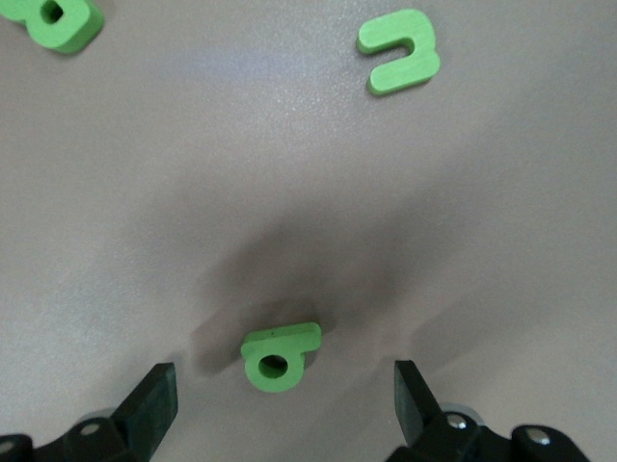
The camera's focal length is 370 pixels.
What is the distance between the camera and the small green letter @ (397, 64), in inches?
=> around 4.9 in
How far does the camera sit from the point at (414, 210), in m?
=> around 0.142 m
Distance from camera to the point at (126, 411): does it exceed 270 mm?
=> nope
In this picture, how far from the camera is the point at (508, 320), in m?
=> around 0.151 m
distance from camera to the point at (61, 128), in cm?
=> around 13.7 cm
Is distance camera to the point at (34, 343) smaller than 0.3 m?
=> yep
